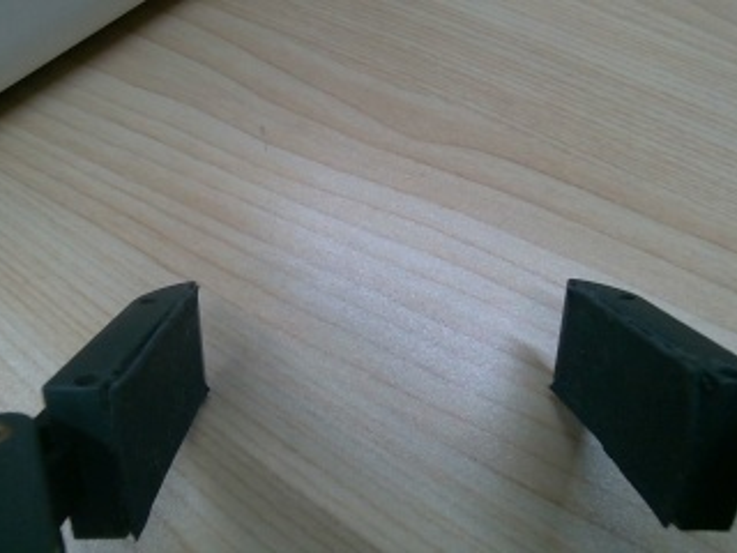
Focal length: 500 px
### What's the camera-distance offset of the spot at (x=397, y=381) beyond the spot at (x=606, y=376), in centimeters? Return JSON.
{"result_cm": 2.9}

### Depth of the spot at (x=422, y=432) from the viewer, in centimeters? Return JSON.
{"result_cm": 10.5}

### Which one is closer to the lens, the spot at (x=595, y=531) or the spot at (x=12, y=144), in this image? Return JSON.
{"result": "spot at (x=595, y=531)"}

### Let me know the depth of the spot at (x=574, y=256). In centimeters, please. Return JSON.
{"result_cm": 13.0}

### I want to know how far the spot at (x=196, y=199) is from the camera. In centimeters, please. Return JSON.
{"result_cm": 13.2}

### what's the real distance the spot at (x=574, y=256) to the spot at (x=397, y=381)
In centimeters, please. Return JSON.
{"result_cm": 5.7}

